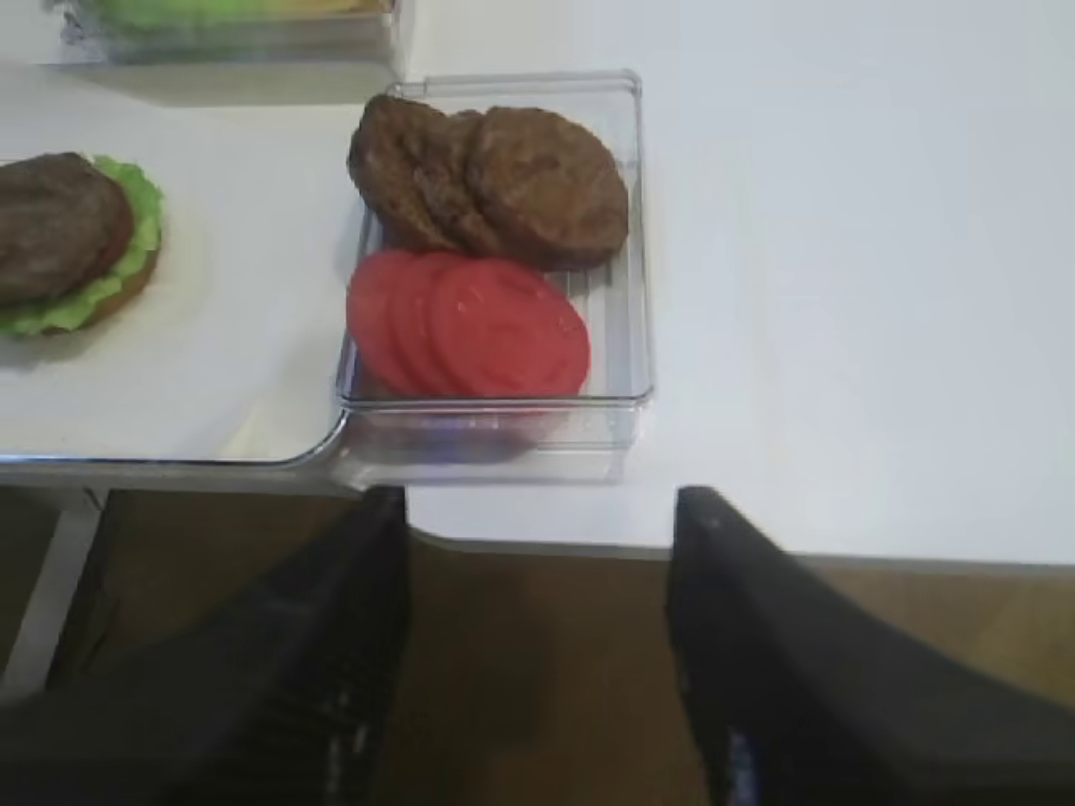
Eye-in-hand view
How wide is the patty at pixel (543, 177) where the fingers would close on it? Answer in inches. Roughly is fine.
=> approximately 4 in
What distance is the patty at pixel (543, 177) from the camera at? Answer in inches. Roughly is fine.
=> approximately 16 in
